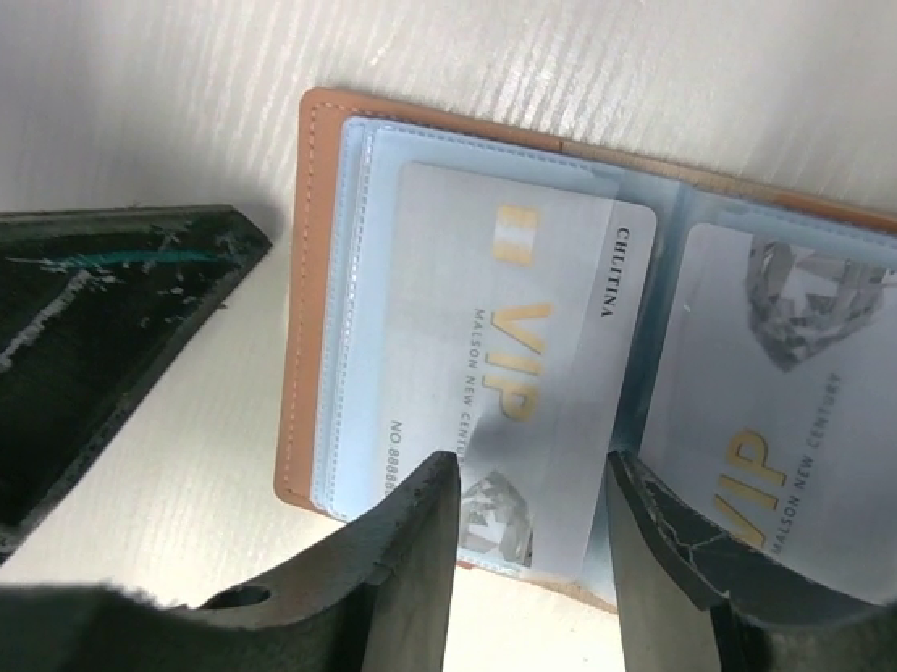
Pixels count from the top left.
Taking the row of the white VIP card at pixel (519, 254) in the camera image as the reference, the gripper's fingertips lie below it.
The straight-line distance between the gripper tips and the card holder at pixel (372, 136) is 7.5 cm.
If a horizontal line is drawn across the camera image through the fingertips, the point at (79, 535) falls below it.
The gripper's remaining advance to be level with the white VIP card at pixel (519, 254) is 2.6 cm.
